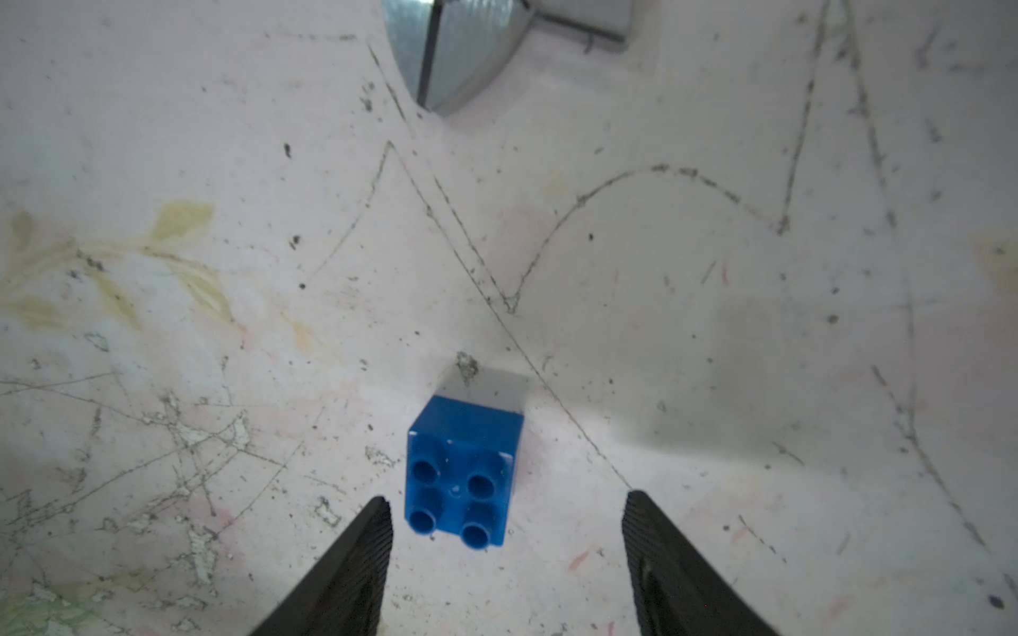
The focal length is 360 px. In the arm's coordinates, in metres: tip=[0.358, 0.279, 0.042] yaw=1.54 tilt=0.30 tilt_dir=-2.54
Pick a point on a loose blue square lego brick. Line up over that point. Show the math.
Loose blue square lego brick: at (462, 479)
Spot straight below the gripper: (510, 498)
Offset right in the image ≈ -0.014 m
Offset up in the image ≈ 0.006 m
Image right, in the arm's axes = (cos(yaw), sin(yaw)) = (cos(1.54), sin(1.54)) = (0.031, 1.000)
Image up, in the arm's axes = (-sin(yaw), cos(yaw)) = (-1.000, 0.031)
Move = offset right × image right + offset up × image up = -0.014 × (0.031, 1.000) + 0.006 × (-1.000, 0.031) = (-0.006, -0.014) m
New position = tip + move = (0.358, 0.279) + (-0.006, -0.014) = (0.352, 0.265) m
Length of the move = √((-0.006)² + (-0.014)²) = 0.015 m
Lined up before the move (within 0.02 m)? 0.015 < 0.02, so yes
